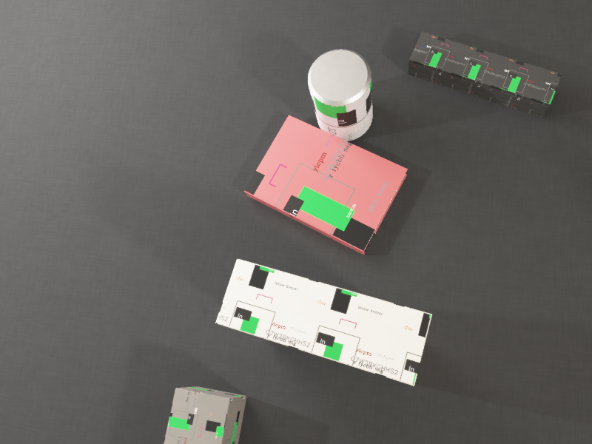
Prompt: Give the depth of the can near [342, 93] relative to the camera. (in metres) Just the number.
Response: 0.631

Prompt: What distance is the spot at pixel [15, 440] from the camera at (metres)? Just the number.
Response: 0.694

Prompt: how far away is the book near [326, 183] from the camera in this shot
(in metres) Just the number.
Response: 0.700

